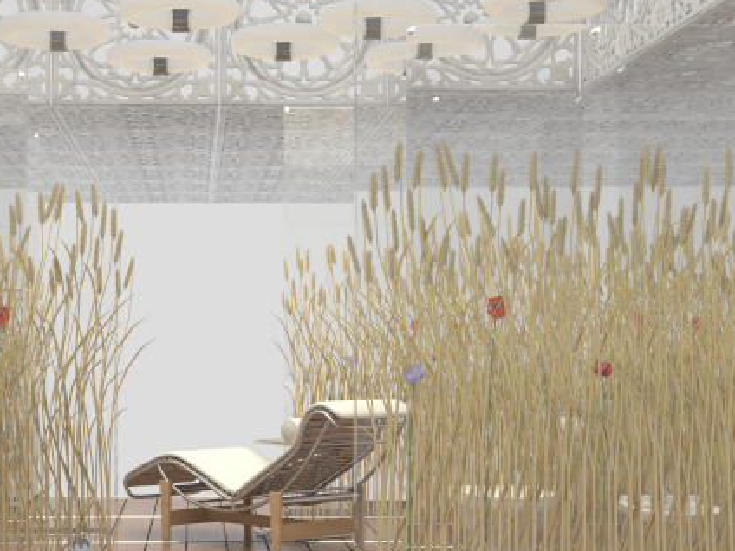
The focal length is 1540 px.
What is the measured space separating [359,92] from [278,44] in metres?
5.57

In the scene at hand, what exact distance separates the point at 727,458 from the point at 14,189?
2831mm

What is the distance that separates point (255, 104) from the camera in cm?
1111

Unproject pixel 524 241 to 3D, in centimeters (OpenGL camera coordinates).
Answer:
(48, 10, -483)

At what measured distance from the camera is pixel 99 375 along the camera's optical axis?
19.4 ft

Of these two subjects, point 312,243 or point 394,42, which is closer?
point 394,42

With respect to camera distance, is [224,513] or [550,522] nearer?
[550,522]

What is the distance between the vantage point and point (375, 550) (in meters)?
4.74

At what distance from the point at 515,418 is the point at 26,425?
2.07 m

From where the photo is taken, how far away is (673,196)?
4.89m

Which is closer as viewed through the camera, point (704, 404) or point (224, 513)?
point (704, 404)

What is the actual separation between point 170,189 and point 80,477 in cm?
1110

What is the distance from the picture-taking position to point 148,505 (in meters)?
10.3

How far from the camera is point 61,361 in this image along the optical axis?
5.88 metres

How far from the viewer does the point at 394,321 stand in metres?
4.78

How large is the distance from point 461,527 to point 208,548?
11.9 feet

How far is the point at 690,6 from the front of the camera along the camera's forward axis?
194 inches

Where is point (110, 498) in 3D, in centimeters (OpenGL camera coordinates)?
(-100, -87, -588)

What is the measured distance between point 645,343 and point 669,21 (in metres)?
1.00

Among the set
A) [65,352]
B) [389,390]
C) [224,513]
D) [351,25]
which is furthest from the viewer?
[351,25]

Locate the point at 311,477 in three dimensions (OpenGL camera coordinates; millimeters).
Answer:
(-303, -1085, -8228)

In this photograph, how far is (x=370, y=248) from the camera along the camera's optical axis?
15.7 ft

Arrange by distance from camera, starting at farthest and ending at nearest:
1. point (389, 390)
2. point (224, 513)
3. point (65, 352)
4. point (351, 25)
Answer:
1. point (351, 25)
2. point (224, 513)
3. point (65, 352)
4. point (389, 390)
